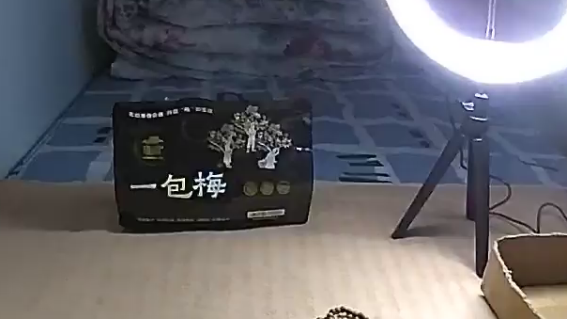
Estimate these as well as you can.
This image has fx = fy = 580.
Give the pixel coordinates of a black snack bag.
(x=213, y=165)
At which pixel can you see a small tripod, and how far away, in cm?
(x=482, y=183), 61.3 centimetres
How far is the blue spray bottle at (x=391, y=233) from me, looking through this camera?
Not found
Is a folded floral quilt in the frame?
Yep
